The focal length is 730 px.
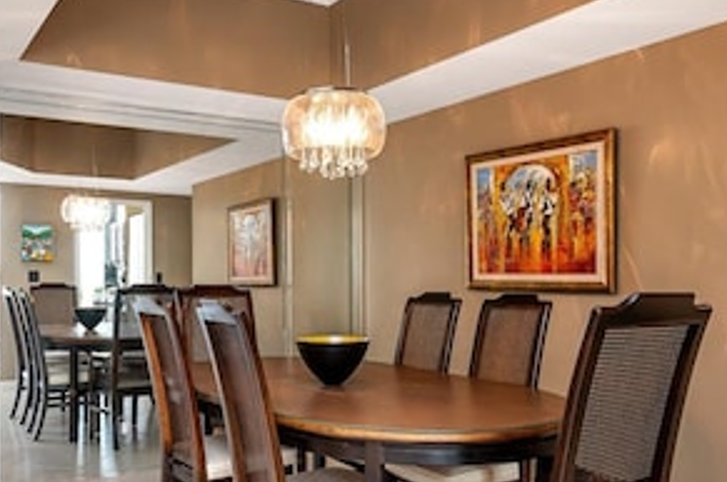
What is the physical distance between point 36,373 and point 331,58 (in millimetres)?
2770

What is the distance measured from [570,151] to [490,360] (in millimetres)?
1200

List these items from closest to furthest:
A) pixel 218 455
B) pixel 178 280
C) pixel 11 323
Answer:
pixel 218 455 → pixel 11 323 → pixel 178 280

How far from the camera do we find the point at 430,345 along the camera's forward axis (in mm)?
3615

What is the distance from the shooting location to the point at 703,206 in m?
3.24

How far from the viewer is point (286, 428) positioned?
7.40 ft

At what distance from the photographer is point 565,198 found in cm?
381

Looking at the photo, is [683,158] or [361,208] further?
[361,208]

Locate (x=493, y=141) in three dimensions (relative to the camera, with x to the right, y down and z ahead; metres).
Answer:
(0.74, -0.57, 4.30)

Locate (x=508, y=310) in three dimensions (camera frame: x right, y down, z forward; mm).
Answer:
(640, 321, 3283)

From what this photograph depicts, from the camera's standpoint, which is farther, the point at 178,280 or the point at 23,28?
the point at 178,280

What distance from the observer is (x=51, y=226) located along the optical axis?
4.36 meters

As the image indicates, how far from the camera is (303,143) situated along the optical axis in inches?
127

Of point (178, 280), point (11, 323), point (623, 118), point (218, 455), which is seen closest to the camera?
point (218, 455)

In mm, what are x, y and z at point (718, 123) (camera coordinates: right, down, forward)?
(1491, -488, 3191)

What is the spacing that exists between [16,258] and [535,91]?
3.13 meters

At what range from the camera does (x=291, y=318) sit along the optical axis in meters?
5.42

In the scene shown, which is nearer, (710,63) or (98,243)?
(710,63)

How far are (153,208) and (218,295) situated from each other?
132 centimetres

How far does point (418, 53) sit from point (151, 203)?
6.96ft

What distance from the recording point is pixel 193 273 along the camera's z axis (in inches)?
206

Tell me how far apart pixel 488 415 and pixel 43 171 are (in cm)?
330

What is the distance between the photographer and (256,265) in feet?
18.0
